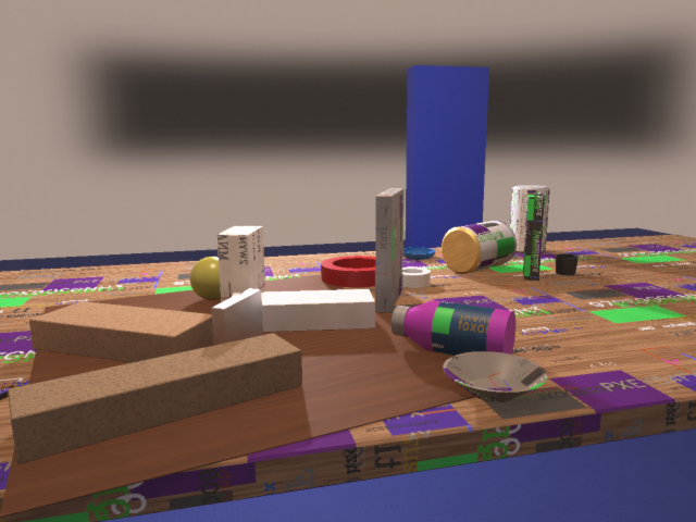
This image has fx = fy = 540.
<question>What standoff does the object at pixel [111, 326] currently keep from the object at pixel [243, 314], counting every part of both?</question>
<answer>3 cm.</answer>
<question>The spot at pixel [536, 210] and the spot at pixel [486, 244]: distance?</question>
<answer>9 cm.</answer>
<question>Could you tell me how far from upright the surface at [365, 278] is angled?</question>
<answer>0 deg.</answer>
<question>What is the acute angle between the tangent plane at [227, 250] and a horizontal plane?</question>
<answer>90 deg.</answer>
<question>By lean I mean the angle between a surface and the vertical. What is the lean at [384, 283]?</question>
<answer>0 deg.</answer>
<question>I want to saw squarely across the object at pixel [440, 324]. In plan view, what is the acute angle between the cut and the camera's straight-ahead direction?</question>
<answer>29 deg.</answer>
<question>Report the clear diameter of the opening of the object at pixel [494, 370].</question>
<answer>7 cm.</answer>
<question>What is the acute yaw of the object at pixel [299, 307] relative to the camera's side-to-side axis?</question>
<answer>5 deg.</answer>
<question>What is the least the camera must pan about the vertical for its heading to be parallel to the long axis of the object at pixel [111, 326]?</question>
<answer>72 deg.</answer>
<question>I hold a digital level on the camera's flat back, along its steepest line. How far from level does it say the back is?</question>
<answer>78 deg.</answer>
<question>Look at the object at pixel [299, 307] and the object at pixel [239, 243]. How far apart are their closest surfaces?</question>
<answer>1 cm.</answer>
